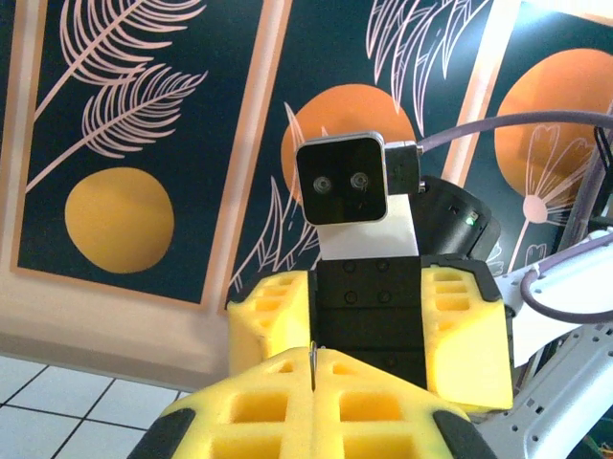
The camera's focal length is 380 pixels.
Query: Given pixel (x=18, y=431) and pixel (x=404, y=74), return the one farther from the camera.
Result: pixel (x=404, y=74)
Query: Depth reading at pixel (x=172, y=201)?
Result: 62.5 cm
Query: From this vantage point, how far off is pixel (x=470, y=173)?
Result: 64.5 cm
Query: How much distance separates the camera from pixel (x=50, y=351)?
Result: 65.4 cm
